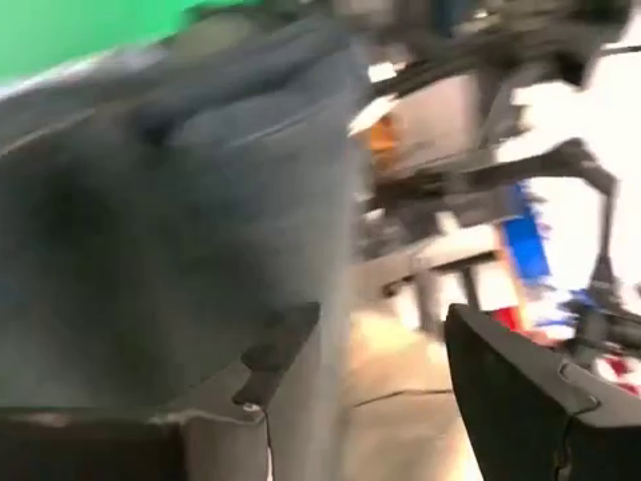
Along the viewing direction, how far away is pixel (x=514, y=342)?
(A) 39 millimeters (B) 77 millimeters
(B) 77 millimeters

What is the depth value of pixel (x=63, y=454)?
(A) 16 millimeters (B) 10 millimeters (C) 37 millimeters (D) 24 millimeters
(C) 37 millimeters

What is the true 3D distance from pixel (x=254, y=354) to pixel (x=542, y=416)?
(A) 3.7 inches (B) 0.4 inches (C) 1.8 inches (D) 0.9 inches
(C) 1.8 inches

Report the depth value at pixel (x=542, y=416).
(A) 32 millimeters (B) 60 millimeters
(B) 60 millimeters

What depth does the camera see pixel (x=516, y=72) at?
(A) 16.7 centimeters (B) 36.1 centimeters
(B) 36.1 centimeters

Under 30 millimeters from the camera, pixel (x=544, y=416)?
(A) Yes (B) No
(B) No

